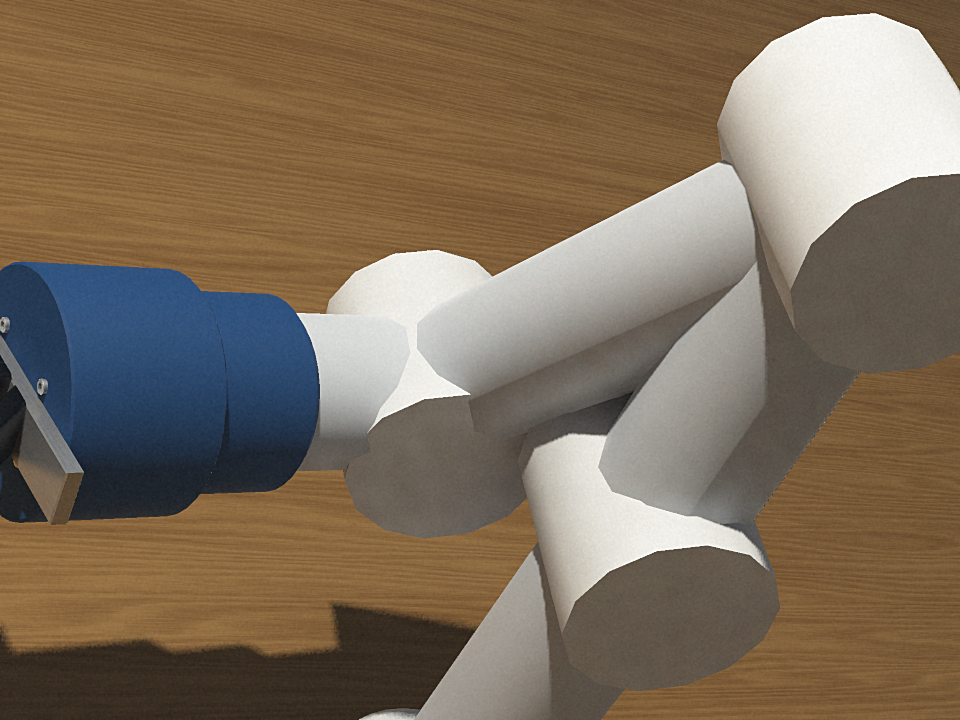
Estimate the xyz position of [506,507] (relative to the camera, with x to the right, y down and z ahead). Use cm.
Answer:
(1.0, 5.4, 67.8)

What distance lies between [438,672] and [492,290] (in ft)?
0.827

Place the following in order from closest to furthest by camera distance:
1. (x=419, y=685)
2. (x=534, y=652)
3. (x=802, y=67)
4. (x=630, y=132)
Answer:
(x=802, y=67)
(x=534, y=652)
(x=419, y=685)
(x=630, y=132)

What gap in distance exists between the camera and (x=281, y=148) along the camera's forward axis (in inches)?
42.47

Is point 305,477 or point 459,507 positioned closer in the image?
point 459,507

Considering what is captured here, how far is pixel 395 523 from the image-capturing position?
0.674 meters

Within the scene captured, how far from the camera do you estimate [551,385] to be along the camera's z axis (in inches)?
24.24

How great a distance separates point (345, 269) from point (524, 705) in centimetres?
41.8

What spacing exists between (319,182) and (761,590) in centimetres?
53.6

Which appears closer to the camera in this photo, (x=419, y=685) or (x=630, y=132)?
(x=419, y=685)

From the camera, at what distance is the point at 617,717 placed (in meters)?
0.854

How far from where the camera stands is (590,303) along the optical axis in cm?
58.9

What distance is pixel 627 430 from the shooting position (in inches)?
23.48

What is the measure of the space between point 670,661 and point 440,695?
104mm

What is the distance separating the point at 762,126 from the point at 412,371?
167 millimetres

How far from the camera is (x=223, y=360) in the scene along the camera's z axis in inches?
23.08

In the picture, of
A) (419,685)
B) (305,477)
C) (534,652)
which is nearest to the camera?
(534,652)

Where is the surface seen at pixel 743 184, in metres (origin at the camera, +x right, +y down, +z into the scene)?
(0.078, -0.052, 0.546)

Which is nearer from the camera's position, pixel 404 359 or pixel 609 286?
pixel 609 286

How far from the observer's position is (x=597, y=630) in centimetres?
59.9

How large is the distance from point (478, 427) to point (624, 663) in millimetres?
96

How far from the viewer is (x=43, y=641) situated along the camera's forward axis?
2.415 ft

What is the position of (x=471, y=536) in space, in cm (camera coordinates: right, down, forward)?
(-0.4, 8.6, 90.1)
